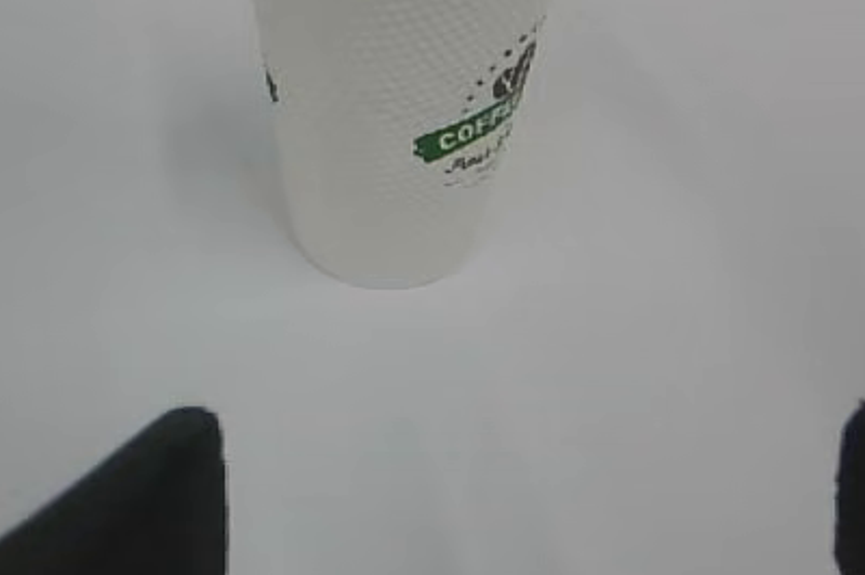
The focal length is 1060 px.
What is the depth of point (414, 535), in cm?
24.7
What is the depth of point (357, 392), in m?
0.277
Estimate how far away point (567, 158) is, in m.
0.362
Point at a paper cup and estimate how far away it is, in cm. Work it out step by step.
Pixel: (401, 46)
Edges: (262, 55), (548, 6)
Size in the image = √((548 − 262)² + (55 − 6)²) = 290 px
Actual size ≈ 7.1 cm
Distance = focal length × actual size ÷ size in the image = 1060 × 7.1 ÷ 290 = 26.0 cm
